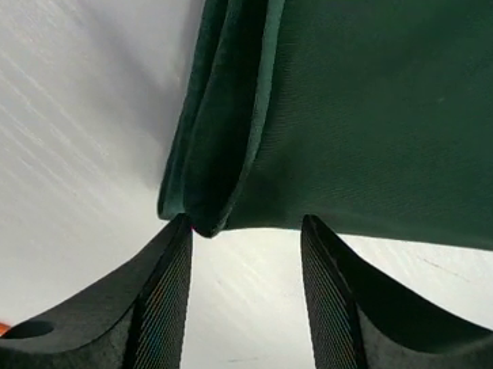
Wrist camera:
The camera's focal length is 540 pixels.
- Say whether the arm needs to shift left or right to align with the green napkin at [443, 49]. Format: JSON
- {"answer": "right"}
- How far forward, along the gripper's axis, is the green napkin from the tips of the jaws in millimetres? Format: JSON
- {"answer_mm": 39}
